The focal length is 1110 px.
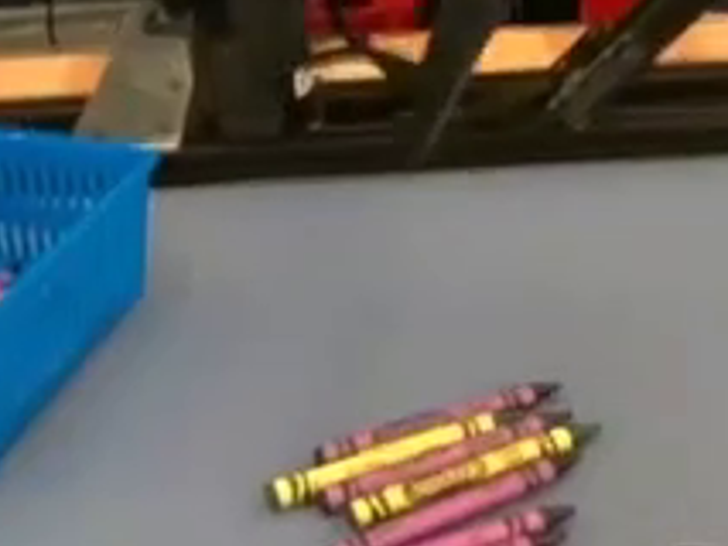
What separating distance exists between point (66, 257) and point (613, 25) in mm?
267

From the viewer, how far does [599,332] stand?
0.412 metres

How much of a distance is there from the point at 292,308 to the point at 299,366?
3.8 centimetres

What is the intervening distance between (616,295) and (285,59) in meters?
0.184

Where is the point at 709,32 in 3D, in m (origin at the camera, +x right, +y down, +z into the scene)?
(0.197, -0.135, 0.638)

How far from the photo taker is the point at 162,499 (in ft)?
1.147

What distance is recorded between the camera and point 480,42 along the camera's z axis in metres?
0.244

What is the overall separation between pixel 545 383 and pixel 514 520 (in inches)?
2.68

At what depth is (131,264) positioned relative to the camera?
0.432 meters

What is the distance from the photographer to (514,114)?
52.7 cm

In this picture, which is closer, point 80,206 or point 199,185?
point 80,206

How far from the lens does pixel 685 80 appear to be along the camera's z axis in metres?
0.556

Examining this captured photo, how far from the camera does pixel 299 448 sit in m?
0.367

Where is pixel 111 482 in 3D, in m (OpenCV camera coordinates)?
(-0.081, 0.068, 0.357)

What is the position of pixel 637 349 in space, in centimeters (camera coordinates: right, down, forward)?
(10.1, 2.8, 40.2)

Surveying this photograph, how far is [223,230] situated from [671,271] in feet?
0.627

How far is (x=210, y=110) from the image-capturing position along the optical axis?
1.734ft

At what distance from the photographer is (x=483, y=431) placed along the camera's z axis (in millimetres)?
359

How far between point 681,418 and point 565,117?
0.194 meters
